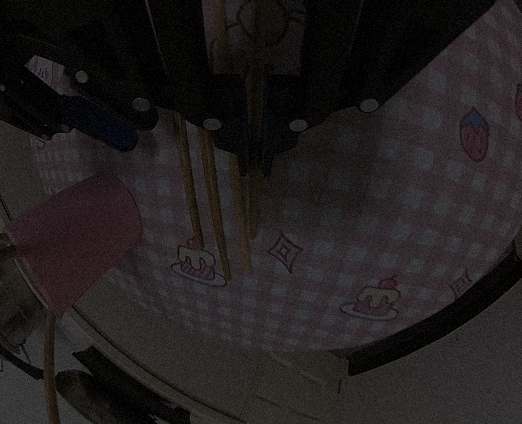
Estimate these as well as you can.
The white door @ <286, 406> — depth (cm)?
About 84.0 centimeters from the camera.
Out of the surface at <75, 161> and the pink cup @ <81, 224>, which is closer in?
Pretty sure it's the pink cup @ <81, 224>.
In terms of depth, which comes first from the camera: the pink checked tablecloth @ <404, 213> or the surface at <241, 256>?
Should be the pink checked tablecloth @ <404, 213>.
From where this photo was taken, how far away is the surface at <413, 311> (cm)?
The surface at <413, 311> sits about 15.3 centimeters away.
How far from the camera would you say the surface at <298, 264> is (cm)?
The depth is 16.0 centimeters.
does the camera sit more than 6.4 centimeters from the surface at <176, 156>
yes
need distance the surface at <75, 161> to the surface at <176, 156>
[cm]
Straight line: 13.8 centimeters.
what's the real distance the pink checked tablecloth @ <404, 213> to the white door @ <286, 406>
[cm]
Just about 120.3 centimeters.
